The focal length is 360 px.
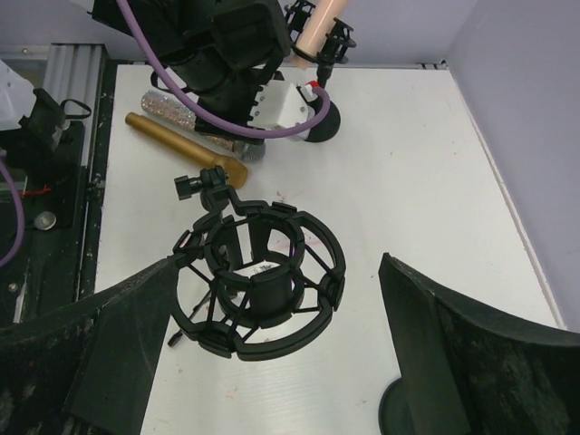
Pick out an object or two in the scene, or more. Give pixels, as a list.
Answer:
- empty black shock mount (258, 276)

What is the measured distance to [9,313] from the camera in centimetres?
46.9

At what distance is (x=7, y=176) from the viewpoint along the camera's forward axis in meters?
0.465

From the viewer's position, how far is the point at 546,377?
0.172 ft

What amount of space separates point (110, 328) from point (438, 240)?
59.3cm

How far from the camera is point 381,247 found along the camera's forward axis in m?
0.587

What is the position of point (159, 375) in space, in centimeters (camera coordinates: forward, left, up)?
(46.3, 17.4, -20.5)

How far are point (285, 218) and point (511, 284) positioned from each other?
1.799 feet

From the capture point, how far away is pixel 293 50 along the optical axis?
1.555 feet

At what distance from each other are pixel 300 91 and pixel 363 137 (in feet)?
0.995

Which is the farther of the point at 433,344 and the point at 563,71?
the point at 563,71

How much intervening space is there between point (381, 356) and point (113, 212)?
460mm

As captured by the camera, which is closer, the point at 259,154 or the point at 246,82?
the point at 246,82

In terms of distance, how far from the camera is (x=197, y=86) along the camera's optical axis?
0.374 meters

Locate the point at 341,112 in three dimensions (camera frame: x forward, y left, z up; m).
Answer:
(0.701, -0.096, 0.210)

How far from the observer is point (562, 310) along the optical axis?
0.579 m

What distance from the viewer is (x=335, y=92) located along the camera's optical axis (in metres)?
0.723

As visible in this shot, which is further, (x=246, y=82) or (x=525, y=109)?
(x=525, y=109)
